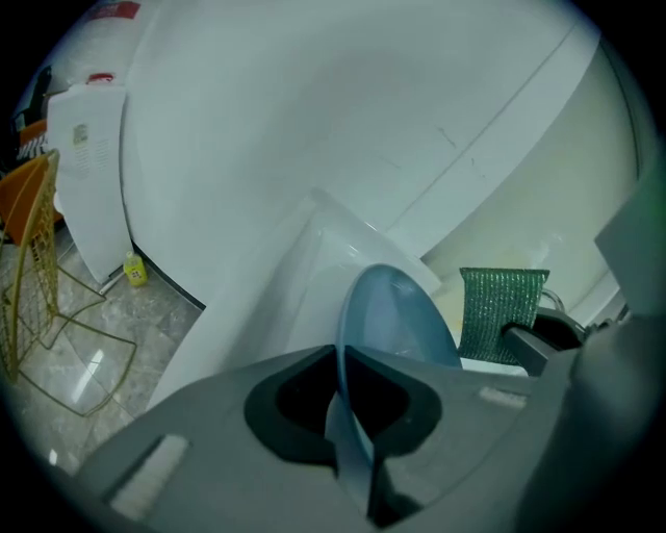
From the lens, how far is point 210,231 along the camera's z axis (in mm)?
346

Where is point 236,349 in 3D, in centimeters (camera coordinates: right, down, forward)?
(-5.7, 4.8, 7.6)

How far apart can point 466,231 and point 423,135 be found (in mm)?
342

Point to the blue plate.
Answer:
(402, 312)

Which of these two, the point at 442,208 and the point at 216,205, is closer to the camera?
the point at 442,208

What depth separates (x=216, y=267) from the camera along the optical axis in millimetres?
419

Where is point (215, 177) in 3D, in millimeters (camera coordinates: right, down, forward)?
(-253, -191, 262)

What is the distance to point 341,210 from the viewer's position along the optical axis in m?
0.254

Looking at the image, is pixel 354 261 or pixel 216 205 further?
pixel 216 205

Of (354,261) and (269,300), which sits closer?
(269,300)

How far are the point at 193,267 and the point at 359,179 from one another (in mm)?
602

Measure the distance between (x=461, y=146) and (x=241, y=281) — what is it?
0.337 meters

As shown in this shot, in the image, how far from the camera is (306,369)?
0.243ft

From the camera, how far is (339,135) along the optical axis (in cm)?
20.0

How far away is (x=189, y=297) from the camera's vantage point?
61.4cm

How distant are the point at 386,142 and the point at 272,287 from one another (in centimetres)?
25.3

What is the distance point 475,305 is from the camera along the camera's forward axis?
127 millimetres

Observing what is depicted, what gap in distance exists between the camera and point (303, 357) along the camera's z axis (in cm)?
8.7
